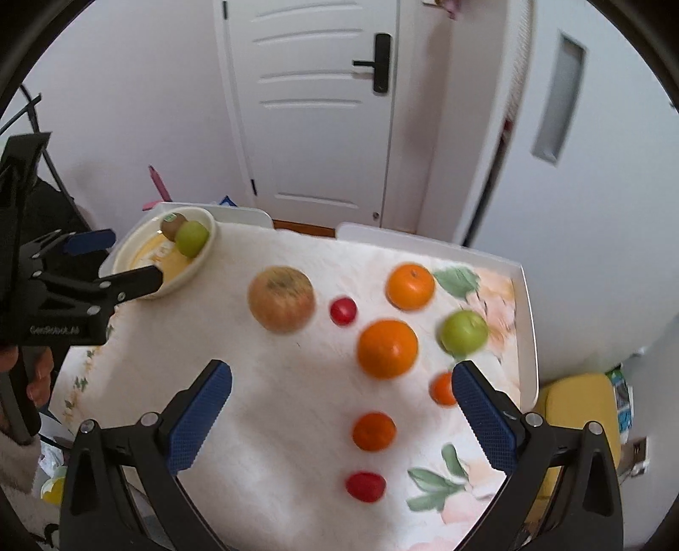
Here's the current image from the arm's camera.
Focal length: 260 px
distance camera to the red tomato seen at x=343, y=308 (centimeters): 28.2
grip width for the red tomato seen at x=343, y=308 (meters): 0.031
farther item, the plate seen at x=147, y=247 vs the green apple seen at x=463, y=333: plate
